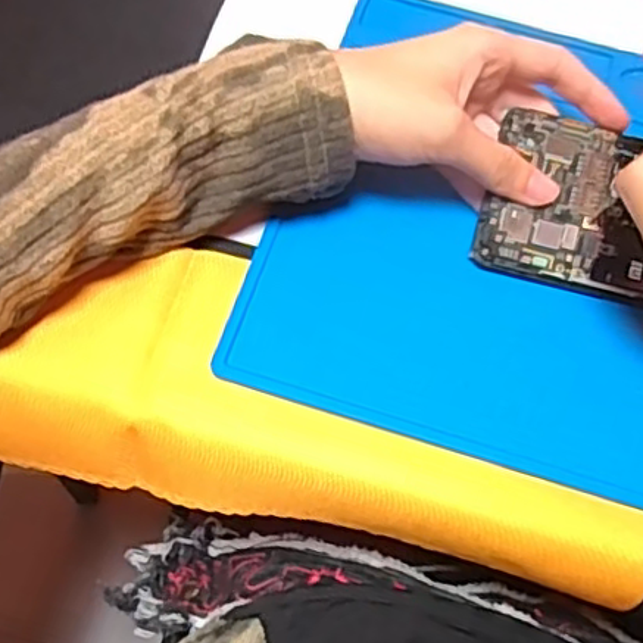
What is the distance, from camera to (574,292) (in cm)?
36.0

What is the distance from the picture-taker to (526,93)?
37.9 cm

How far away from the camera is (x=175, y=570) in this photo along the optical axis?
48.4 cm

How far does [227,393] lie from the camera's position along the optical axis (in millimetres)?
336

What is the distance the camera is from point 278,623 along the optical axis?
1.205ft

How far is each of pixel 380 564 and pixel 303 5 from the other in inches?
11.23

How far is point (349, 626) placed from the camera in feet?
1.18

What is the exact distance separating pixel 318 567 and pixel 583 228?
206 mm

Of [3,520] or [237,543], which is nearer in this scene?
[237,543]

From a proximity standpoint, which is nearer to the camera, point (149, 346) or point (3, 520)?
point (149, 346)

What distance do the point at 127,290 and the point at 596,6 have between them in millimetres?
282

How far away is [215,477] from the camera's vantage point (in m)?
0.34

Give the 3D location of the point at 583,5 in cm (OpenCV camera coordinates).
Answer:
(13.3, -15.9, 44.7)

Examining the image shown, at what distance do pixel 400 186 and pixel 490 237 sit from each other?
0.05 meters

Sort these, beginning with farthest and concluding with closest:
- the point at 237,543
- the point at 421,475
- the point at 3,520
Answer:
1. the point at 3,520
2. the point at 237,543
3. the point at 421,475

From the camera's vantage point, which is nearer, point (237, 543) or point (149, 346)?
point (149, 346)

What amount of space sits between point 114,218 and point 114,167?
0.02 meters

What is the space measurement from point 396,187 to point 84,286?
14.4 centimetres

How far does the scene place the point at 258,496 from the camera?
0.34 m

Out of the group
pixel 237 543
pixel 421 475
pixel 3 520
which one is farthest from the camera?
pixel 3 520

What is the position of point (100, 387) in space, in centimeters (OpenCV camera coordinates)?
(-8.9, 2.8, 33.3)

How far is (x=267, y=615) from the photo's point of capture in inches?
14.64

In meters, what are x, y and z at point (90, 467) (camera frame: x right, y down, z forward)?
(-0.099, 0.063, 0.350)
